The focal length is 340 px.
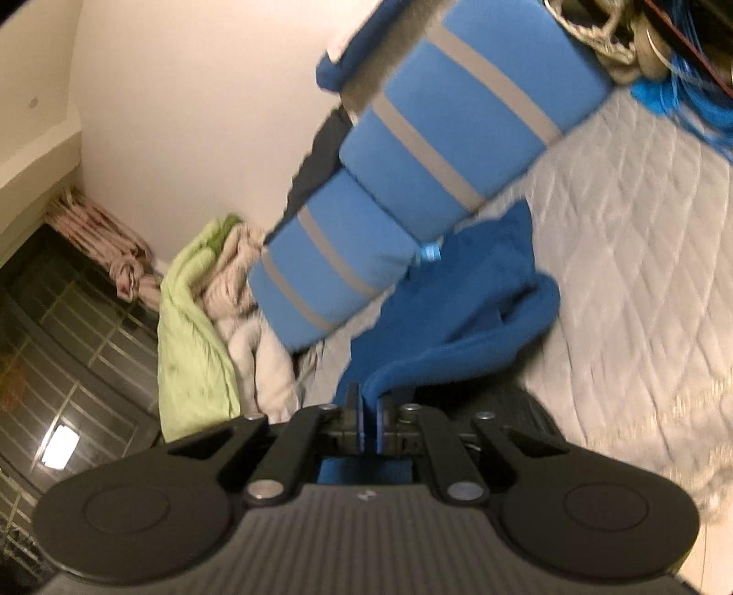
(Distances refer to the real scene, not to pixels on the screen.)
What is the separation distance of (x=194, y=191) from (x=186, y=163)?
0.454 ft

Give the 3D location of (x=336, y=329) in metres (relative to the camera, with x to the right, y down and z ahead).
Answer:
(-0.086, 0.061, 1.034)

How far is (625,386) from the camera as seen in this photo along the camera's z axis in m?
0.21

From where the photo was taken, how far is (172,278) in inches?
40.06

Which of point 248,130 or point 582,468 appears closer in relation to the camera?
point 582,468

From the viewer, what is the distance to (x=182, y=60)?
85.1 centimetres

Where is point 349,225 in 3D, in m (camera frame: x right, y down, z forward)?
(-0.037, -0.204, 0.821)

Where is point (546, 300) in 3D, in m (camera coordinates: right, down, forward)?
(0.194, -0.009, 0.327)

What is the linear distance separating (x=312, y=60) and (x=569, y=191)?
83.6cm

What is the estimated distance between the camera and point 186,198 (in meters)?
1.34

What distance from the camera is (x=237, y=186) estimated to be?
4.069ft

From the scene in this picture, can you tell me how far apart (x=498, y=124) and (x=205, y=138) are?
3.541ft

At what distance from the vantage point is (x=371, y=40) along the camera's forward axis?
0.56 meters

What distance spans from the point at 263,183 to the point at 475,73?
3.038 ft

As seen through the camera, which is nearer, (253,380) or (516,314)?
(516,314)

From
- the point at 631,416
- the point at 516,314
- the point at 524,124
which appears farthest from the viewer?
the point at 524,124

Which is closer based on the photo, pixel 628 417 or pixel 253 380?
pixel 628 417

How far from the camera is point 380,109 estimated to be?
63.5cm

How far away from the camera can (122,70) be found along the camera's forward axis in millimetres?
884

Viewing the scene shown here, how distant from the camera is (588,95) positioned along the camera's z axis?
0.41 m

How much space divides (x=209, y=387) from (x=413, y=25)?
1.04 meters

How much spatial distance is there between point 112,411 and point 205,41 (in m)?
1.84

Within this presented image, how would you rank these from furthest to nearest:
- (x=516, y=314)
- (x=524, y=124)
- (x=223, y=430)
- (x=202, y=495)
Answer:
1. (x=524, y=124)
2. (x=516, y=314)
3. (x=223, y=430)
4. (x=202, y=495)
